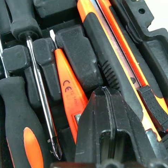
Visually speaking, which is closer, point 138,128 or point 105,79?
point 138,128

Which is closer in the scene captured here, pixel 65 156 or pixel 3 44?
pixel 65 156

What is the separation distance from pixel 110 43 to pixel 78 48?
24 mm

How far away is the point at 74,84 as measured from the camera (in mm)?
98

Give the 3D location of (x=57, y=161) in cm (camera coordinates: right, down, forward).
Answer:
(-1.8, 5.2, 9.3)

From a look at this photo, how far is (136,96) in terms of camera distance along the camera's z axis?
8.9cm

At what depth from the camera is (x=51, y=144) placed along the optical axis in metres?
0.095

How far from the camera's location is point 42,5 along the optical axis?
4.60 inches

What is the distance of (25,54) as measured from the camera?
10.6cm

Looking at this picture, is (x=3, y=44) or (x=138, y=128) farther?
(x=3, y=44)

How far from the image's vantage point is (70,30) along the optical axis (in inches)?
4.26

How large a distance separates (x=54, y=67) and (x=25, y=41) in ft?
0.116

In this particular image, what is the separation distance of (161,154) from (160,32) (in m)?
0.084

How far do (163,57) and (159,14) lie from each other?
0.061m

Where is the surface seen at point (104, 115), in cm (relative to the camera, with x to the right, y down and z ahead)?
(1.0, 1.5, 6.5)

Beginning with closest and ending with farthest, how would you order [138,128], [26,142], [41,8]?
1. [138,128]
2. [26,142]
3. [41,8]

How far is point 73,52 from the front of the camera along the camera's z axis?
0.104 meters

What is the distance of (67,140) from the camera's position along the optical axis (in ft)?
0.315

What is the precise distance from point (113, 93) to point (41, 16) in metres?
0.088

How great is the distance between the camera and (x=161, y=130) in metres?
0.089

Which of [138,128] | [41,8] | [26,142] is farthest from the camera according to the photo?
[41,8]

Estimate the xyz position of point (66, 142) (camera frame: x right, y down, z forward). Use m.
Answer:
(-0.012, 0.040, 0.096)

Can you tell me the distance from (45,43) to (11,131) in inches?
2.60
